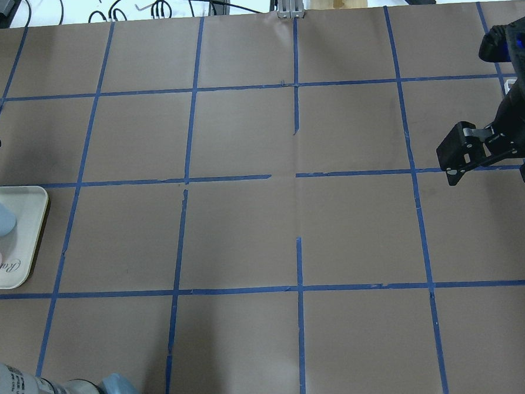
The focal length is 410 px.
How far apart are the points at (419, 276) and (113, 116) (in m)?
0.774
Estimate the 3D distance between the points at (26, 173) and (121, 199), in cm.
24.3
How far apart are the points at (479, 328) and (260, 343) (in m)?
0.396
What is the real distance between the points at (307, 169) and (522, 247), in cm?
45.0
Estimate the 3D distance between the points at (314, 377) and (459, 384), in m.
0.249
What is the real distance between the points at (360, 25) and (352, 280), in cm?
64.3
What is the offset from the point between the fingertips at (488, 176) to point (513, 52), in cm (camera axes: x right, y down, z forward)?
-4.2, -11.1, -13.3
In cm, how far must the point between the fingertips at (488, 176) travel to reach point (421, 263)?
33.1
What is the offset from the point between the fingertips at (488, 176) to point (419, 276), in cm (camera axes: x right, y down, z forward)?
0.3, 18.7, 27.7
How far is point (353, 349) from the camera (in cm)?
73.8
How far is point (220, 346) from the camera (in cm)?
74.8
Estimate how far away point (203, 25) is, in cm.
108.3
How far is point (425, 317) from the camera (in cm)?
75.1
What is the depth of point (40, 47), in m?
1.085
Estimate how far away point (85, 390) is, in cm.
50.1
